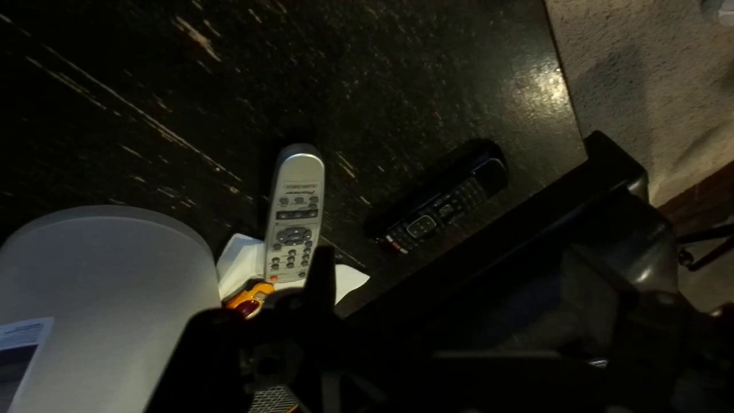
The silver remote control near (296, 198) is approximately 4.4 centimeters in width.
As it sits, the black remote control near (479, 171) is 2.0 centimeters tall.
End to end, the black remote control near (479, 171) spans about 14.4 centimeters.
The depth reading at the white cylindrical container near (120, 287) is 26.7 centimeters.
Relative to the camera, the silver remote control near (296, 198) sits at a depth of 33.4 centimeters.
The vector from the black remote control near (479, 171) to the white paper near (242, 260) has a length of 23.2 centimeters.
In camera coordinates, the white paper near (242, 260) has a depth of 38.2 centimeters.
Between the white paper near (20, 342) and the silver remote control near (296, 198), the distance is 18.6 centimeters.
